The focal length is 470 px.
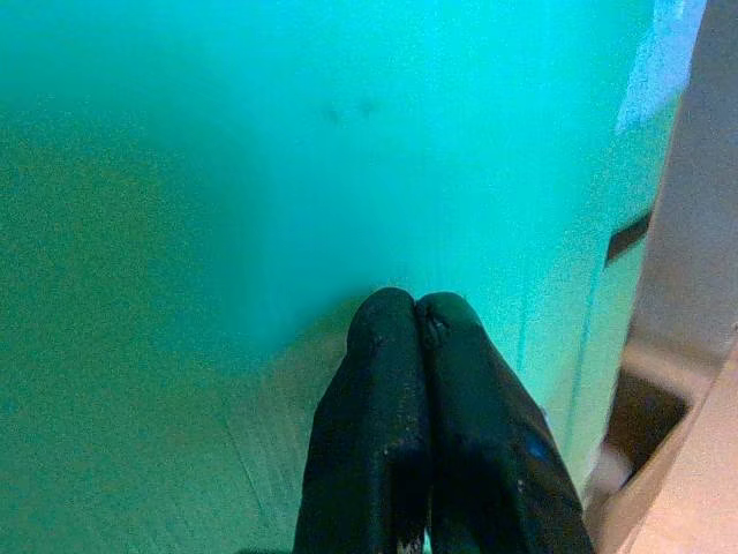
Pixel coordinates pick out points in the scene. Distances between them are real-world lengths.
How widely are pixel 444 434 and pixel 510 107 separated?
0.080m

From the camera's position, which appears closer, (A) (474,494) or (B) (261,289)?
(A) (474,494)

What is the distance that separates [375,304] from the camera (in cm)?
9.2

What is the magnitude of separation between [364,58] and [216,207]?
0.036m

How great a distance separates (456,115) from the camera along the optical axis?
9.8cm

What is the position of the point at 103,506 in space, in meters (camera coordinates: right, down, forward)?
(-0.050, 0.042, 0.087)

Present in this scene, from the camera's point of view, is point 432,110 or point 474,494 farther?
point 432,110

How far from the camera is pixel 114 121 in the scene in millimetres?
65

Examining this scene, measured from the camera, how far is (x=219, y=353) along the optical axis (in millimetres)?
88

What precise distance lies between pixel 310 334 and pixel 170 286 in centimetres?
3.1

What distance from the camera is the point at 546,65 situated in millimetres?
114

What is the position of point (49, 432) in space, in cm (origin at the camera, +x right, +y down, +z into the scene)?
(-5.3, 2.5, 7.7)

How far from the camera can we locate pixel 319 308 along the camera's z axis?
3.80 inches

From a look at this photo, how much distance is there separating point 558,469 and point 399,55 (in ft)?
0.237

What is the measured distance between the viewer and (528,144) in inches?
4.72

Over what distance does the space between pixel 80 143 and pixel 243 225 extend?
2.6 centimetres

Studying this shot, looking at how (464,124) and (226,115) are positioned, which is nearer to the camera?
(226,115)

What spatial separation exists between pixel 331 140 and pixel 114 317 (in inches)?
1.84

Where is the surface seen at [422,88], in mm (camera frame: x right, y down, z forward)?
(10, -37, 91)

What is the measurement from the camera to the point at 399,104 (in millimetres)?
89

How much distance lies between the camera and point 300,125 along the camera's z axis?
7.9cm
